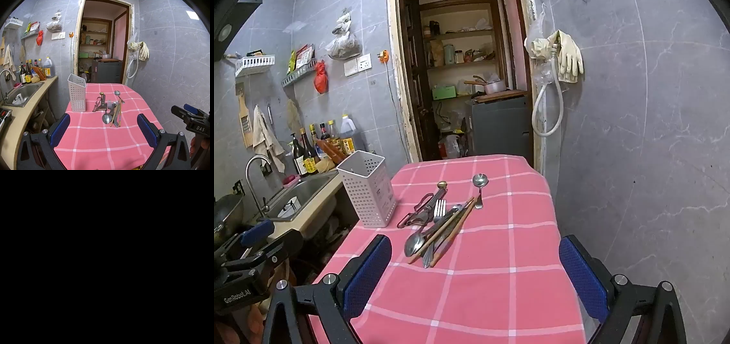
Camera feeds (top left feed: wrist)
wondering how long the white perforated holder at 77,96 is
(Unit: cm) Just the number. 19.5
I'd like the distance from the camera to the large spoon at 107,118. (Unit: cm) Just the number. 34.9
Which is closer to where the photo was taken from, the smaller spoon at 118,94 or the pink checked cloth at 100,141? pink checked cloth
